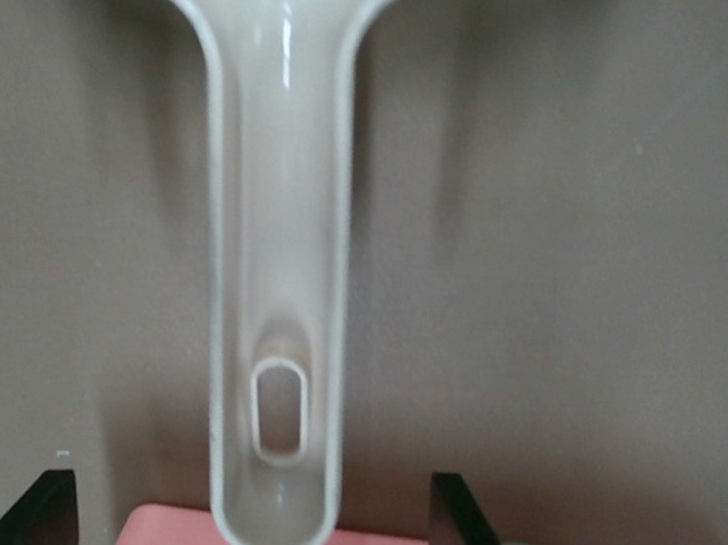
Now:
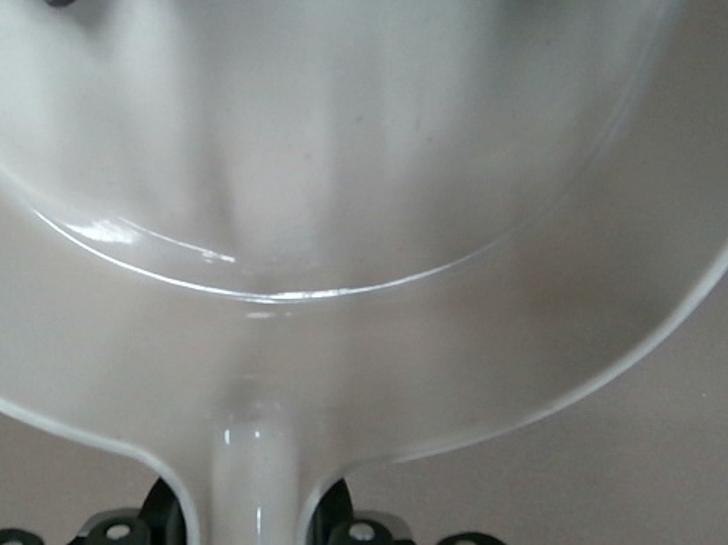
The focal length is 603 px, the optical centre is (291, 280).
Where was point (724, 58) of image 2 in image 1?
out of view
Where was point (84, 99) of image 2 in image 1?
out of view
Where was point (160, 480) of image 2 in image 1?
on the gripper
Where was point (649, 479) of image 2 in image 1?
[663, 288]
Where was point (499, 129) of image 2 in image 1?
out of view
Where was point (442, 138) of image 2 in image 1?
out of view
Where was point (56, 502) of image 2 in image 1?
[17, 280]
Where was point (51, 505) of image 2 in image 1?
[12, 284]
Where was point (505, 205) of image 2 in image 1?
out of view
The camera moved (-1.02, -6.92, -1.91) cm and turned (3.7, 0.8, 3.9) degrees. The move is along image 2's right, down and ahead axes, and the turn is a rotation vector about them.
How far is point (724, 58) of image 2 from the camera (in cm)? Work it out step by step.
In image 1: out of view, so can't triangulate
Depth ≈ 12.9 cm
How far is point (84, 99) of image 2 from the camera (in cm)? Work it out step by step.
In image 1: out of view, so can't triangulate
Depth ≈ 15.9 cm
